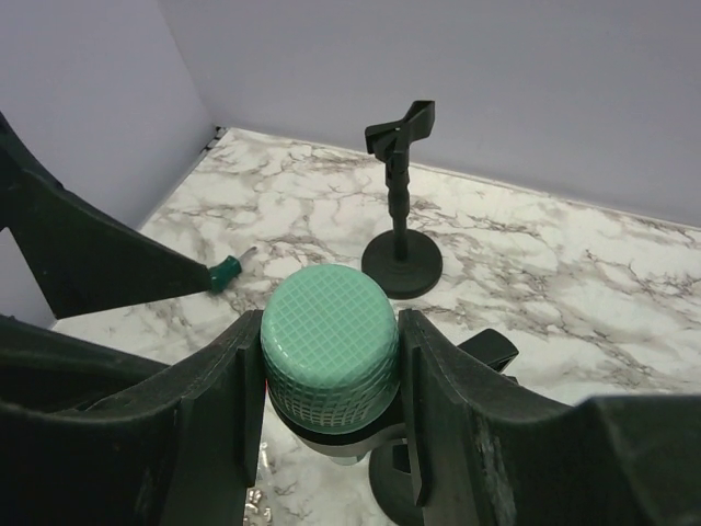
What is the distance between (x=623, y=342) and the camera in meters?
0.494

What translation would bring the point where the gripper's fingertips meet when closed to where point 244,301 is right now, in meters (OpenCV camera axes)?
(-0.142, 0.030, 0.439)

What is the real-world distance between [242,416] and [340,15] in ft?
1.936

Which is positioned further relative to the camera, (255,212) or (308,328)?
(255,212)

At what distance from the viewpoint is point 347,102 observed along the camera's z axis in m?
0.675

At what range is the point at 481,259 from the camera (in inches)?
22.91

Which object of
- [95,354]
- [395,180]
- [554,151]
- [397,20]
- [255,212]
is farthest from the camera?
[255,212]

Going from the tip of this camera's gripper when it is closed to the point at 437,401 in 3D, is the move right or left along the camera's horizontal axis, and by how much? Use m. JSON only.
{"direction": "right", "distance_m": 0.022}

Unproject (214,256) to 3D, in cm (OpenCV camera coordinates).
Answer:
(-20.7, -1.3, 64.0)

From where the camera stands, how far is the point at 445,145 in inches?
25.96

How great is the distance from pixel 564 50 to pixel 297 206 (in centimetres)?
41.0

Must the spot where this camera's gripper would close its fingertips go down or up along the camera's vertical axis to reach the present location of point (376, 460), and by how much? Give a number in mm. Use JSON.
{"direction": "down", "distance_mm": 182}

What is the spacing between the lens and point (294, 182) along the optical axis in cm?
71.0

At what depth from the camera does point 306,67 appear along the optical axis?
65.4cm

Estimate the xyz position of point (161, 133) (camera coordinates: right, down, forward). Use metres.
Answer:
(-0.332, -0.229, 0.739)

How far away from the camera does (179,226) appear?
2.247ft

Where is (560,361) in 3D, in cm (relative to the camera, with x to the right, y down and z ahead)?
(23.7, 11.0, 49.0)

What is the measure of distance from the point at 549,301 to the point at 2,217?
53.3 cm

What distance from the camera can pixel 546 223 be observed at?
0.604 m

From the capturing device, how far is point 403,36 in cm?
55.0

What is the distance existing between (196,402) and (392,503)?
1.342 ft

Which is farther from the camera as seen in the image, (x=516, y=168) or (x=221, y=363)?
(x=516, y=168)

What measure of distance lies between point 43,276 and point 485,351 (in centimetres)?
20.5

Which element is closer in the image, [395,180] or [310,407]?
[310,407]

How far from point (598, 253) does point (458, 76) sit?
0.299m

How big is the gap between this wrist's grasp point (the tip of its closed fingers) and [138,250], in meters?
0.120

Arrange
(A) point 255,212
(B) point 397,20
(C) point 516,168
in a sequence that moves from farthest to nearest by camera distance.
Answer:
(A) point 255,212 > (C) point 516,168 > (B) point 397,20
